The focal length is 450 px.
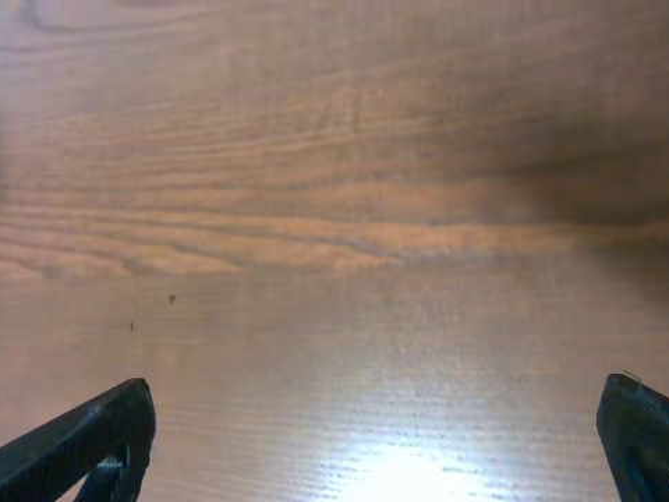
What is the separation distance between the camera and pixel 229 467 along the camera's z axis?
280 millimetres

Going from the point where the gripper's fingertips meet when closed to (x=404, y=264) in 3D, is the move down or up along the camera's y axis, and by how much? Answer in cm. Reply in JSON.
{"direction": "up", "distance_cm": 2.7}

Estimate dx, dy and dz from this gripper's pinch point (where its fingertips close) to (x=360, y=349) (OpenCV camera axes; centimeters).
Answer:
(0.7, 2.2, 16.5)

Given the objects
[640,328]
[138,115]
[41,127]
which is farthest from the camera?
[41,127]

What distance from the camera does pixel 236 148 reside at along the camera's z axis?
319 millimetres

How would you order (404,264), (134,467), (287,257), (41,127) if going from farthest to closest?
(41,127)
(287,257)
(404,264)
(134,467)

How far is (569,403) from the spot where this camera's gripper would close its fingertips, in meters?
0.165

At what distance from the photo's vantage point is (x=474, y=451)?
227 mm

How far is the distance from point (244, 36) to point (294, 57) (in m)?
0.049

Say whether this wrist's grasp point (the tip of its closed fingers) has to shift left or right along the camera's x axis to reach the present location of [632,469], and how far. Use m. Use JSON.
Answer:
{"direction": "right", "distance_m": 0.048}

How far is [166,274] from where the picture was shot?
1.062 ft

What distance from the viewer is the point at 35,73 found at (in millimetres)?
419

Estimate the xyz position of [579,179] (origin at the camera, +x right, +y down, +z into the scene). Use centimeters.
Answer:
(12.9, -3.8, 22.8)

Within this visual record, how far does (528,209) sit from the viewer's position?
236 mm

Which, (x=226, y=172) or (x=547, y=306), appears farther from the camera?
(x=226, y=172)

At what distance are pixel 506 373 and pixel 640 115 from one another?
5.95 inches

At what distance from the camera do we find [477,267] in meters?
0.242

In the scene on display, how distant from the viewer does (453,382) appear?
23.6cm

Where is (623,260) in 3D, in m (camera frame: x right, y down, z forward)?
(0.144, 0.005, 0.213)

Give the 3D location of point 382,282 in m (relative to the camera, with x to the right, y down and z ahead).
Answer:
(0.028, 0.018, 0.261)

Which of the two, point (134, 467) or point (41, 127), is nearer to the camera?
point (134, 467)

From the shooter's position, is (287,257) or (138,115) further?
(138,115)

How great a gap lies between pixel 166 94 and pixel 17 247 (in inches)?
7.01

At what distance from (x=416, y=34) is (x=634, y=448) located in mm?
264

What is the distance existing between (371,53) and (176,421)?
0.269 metres

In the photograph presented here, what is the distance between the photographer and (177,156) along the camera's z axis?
1.109ft

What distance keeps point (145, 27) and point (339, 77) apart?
18.6 cm
